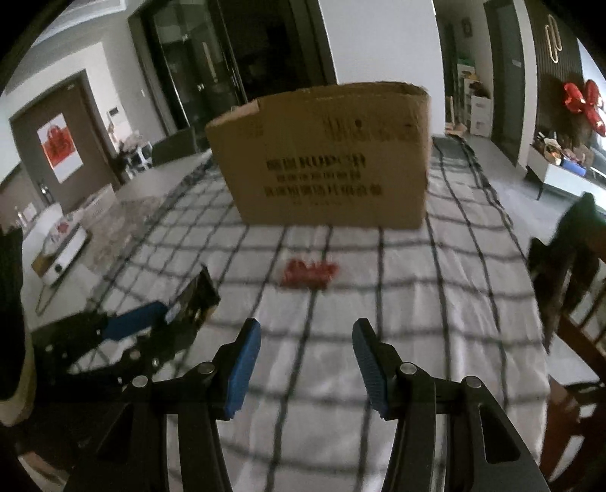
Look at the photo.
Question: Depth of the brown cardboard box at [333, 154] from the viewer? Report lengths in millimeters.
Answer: 204

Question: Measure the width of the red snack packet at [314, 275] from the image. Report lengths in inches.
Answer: 0.9

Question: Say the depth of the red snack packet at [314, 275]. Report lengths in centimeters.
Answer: 21.3

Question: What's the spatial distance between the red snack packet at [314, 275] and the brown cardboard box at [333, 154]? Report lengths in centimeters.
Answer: 11.6

